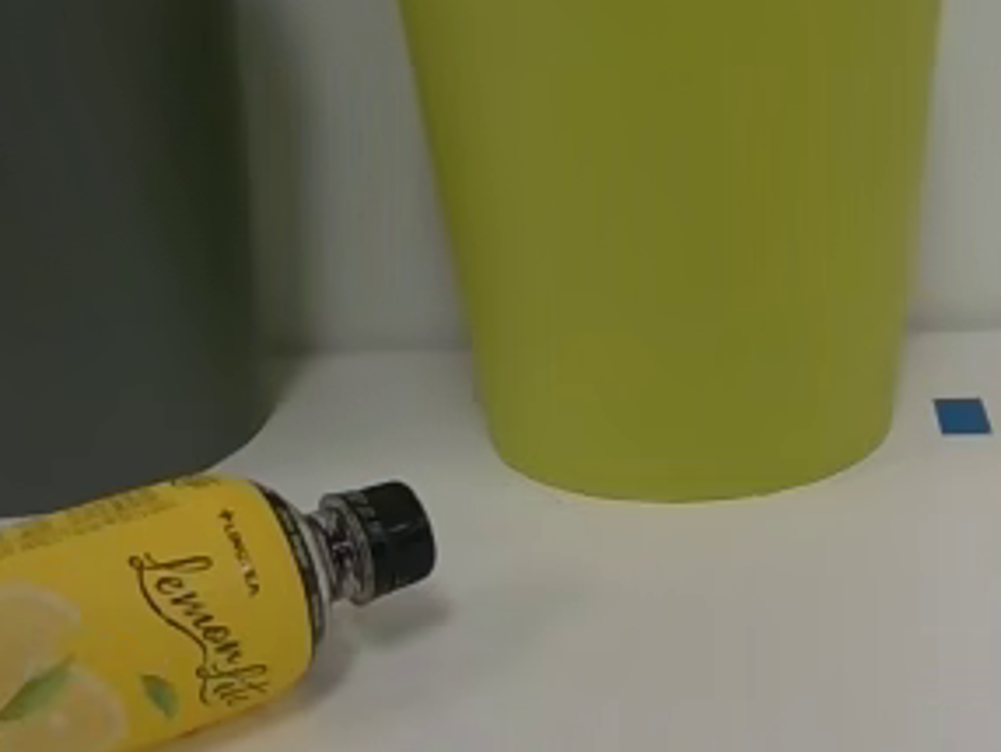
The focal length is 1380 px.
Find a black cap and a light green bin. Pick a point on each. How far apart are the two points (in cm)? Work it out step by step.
Black cap: at (397, 533), depth ≈ 38.0 cm
Light green bin: at (673, 89), depth ≈ 40.9 cm
Gap across the image ≈ 15.3 cm
Depth gap = 40.9 − 38.0 = 2.9 cm
Total distance = √(gap across the image² + depth gap²) = √(15.3² + 2.9²) = 15.6 cm
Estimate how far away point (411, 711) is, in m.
0.367
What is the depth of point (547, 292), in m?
0.454
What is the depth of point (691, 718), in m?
0.358
